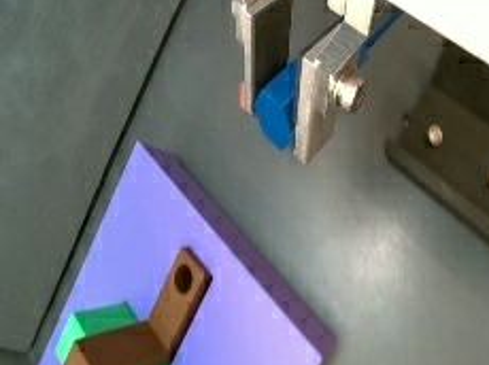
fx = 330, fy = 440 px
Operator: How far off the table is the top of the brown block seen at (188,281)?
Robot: 6.4 centimeters
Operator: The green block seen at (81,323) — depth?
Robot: 26.5 centimeters
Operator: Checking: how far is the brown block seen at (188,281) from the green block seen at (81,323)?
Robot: 8.7 centimeters
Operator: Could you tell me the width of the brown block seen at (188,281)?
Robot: 3.4 centimeters
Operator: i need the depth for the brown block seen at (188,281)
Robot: 29.7 centimeters
